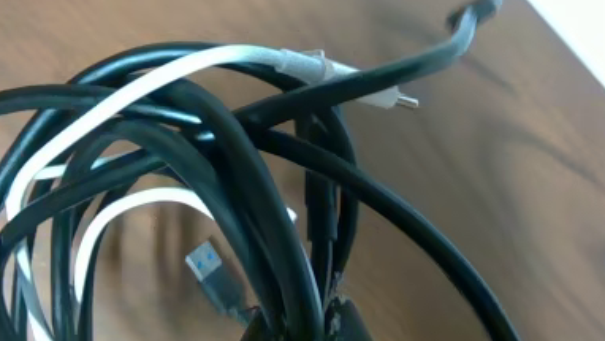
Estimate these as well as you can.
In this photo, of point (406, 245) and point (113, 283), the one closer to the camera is point (113, 283).
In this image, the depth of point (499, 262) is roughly 29.4 centimeters.
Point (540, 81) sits 33.5 centimeters from the camera.
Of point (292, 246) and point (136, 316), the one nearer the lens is point (292, 246).
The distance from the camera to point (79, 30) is 23.6 centimeters.
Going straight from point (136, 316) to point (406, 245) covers 13.9 centimeters.
